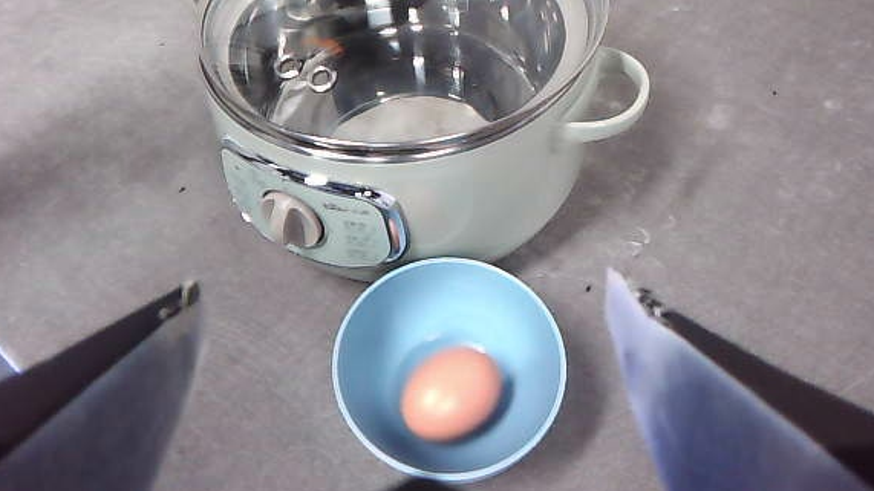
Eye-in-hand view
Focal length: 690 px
width of the egg @ x=452, y=392?

5.8 cm

What is the Euclidean distance between the egg @ x=452, y=392 and the plate @ x=369, y=340?

5.6 cm

